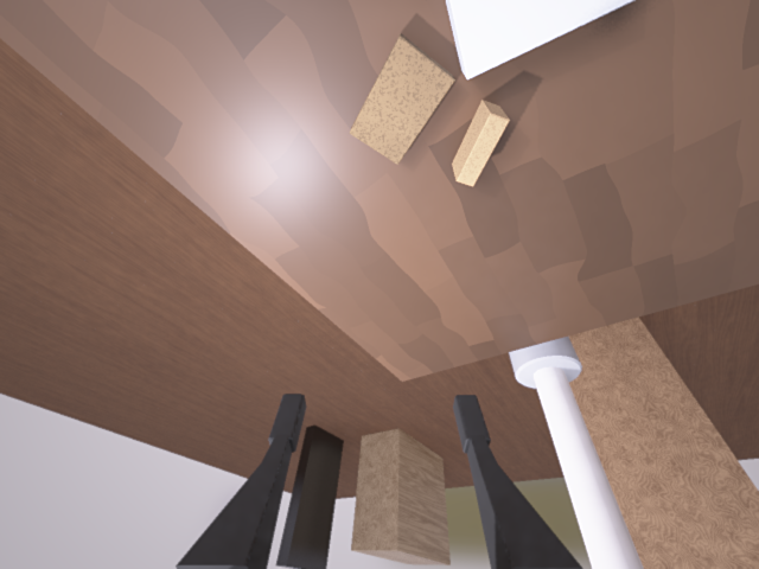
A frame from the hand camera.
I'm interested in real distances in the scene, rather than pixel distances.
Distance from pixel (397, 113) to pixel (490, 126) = 2.6 in
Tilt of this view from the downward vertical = 44 deg
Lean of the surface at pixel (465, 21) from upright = 90 deg
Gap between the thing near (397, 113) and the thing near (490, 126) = 1.1 in
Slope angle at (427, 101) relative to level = 0 deg
